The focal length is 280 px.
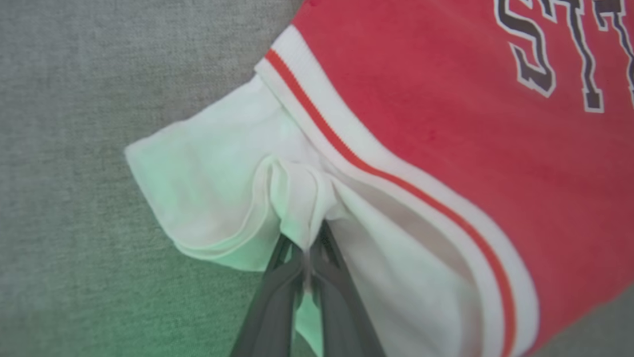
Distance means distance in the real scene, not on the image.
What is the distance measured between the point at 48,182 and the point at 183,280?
57mm

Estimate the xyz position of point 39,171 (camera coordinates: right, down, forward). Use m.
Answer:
(-0.095, -0.002, 0.092)

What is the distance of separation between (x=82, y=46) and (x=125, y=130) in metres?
0.035

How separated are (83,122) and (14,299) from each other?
6.4 centimetres

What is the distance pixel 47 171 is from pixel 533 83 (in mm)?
209

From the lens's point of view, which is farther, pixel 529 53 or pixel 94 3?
pixel 529 53

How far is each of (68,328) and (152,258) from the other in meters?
0.035

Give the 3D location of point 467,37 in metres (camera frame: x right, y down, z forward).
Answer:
(0.068, -0.063, 0.126)

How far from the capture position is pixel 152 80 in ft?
0.331

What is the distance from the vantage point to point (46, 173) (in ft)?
0.304

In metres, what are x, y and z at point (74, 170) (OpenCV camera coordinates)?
(-0.084, -0.003, 0.094)

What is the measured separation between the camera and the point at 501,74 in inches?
5.15

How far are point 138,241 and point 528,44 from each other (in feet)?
0.637

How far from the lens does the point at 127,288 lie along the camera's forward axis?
9.5 centimetres

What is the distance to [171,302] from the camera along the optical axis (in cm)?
9.8

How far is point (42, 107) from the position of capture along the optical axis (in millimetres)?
94

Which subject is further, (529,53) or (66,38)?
(529,53)

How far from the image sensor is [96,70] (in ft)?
0.320

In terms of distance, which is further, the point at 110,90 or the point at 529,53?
the point at 529,53

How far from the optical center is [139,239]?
0.317 feet

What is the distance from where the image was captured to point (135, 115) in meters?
0.099
